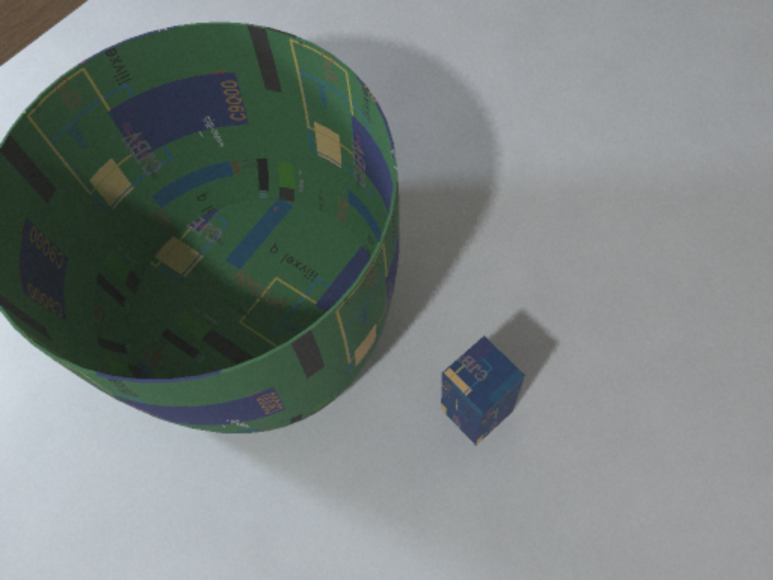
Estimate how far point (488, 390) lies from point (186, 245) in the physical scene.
30.9 centimeters
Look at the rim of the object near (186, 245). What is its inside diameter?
25.1 centimeters
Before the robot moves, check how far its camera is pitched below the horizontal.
64 deg
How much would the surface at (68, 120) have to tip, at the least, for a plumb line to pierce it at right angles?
89 deg
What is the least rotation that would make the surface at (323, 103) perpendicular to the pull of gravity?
87 deg
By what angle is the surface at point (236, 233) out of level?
0 deg
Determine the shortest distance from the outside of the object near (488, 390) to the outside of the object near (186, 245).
5.3 centimeters
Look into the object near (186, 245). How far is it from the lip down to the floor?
18.8 centimeters
